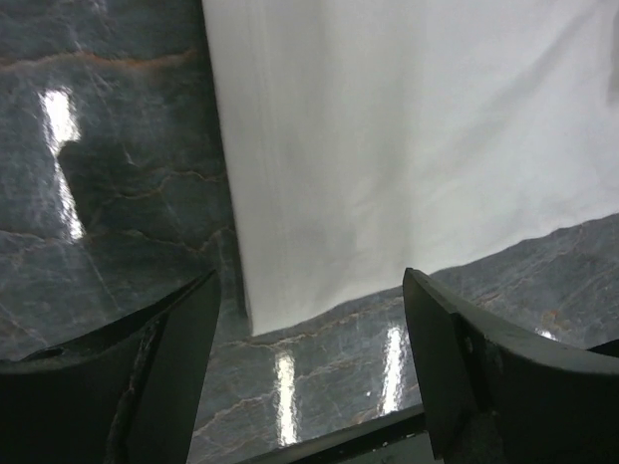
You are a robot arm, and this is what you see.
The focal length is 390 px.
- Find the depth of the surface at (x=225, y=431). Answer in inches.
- approx. 7 in
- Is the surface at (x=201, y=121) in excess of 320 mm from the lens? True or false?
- false
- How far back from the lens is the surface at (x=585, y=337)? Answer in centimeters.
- approx. 27 cm
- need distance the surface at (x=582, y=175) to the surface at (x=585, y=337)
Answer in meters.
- approx. 0.13 m
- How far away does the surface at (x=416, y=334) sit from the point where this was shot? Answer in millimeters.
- approx. 131 mm
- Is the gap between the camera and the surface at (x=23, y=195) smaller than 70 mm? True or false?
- false
